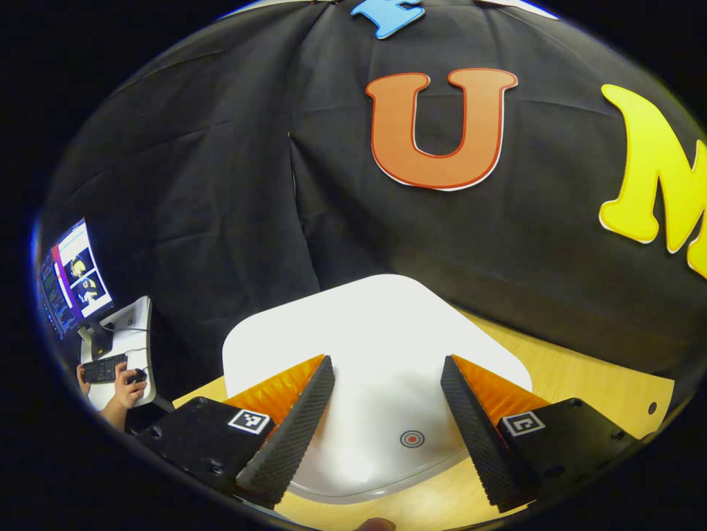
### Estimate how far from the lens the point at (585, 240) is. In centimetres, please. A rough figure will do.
Its depth is about 21 centimetres.

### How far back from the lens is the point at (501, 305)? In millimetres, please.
Its depth is about 389 millimetres.

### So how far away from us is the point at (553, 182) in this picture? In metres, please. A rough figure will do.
Maybe 0.22 metres.

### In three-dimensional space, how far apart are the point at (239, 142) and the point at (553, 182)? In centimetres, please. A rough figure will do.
The distance is about 73 centimetres.

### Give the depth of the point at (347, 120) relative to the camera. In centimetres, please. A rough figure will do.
Its depth is about 44 centimetres.

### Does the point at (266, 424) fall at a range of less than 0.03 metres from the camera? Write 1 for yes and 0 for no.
0

